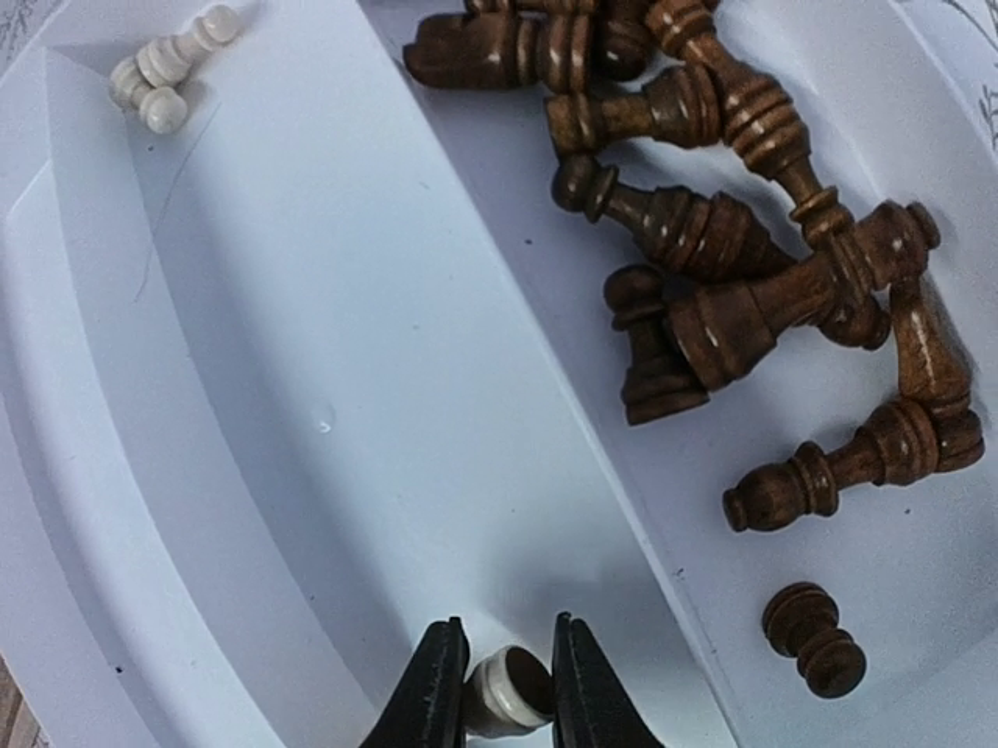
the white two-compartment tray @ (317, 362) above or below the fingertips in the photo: above
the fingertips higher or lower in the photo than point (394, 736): higher
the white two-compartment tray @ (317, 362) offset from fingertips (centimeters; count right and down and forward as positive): -4.1, -4.2, 3.9
